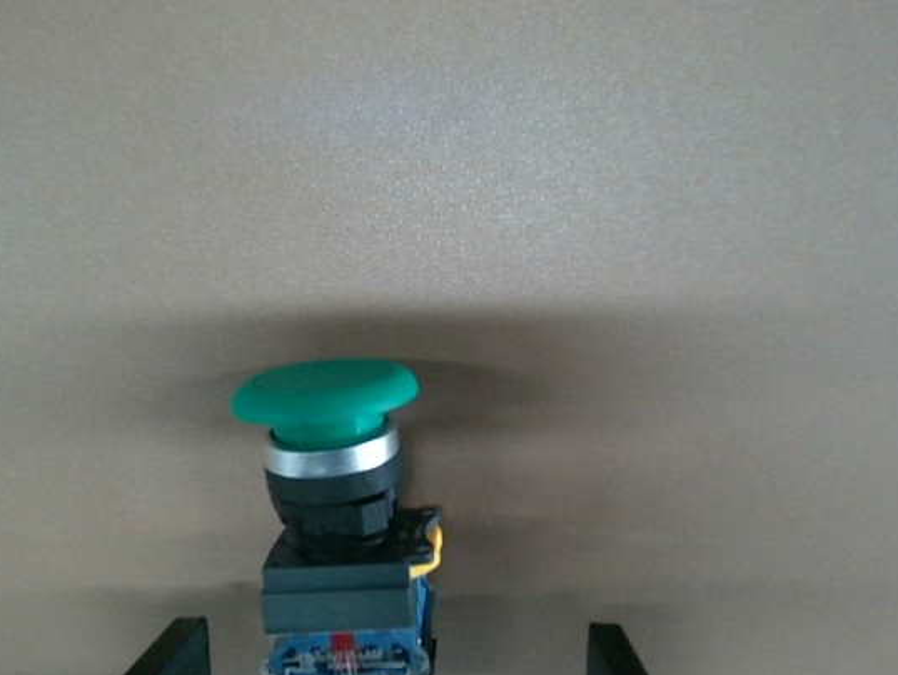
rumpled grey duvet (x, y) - Can't see any rumpled grey duvet.
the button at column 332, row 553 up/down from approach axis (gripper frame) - 3.0 cm up.
